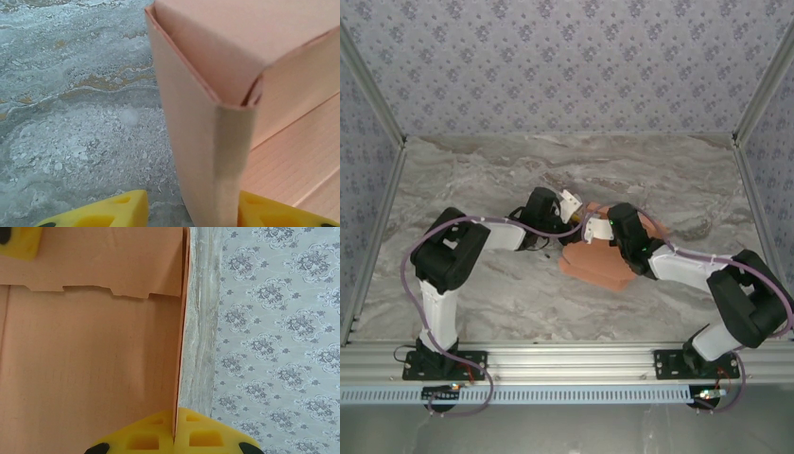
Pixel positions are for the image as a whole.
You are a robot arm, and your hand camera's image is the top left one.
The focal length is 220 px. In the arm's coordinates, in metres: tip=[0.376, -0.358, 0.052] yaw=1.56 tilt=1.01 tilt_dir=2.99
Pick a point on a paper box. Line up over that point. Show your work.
Paper box: at (238, 45)
Spot straight below the gripper: (187, 202)
Offset right in the image: about -0.003 m
Offset up in the image: about 0.020 m
Image right, in the arm's axes = (cos(yaw), sin(yaw)) = (cos(1.56), sin(1.56)) = (0.011, 1.000)
Image up, in the arm's axes = (-sin(yaw), cos(yaw)) = (-1.000, 0.011)
Move = offset right * image right + offset up * image up = -0.003 * (0.011, 1.000) + 0.020 * (-1.000, 0.011) = (-0.020, -0.003) m
New position = tip + move = (0.376, -0.358) + (-0.020, -0.003) = (0.356, -0.361) m
Distance to move = sqrt((-0.020)^2 + (-0.003)^2) = 0.02022 m
Lined up before moving (within 0.02 m)? 0.02022 >= 0.02, so no
